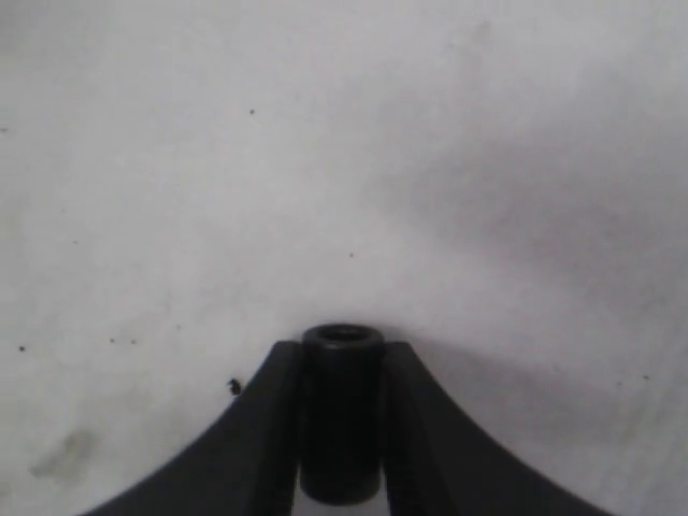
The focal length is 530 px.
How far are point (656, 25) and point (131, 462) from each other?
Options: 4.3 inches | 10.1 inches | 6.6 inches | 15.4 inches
6.6 inches
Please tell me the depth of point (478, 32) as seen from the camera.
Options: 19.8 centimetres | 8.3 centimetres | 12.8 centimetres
12.8 centimetres
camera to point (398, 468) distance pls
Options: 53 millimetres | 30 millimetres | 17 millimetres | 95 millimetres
95 millimetres
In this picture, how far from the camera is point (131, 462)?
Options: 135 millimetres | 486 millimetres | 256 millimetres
135 millimetres
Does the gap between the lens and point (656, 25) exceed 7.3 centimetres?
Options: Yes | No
Yes
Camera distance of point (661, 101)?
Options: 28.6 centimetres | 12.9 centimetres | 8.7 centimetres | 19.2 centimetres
12.9 centimetres
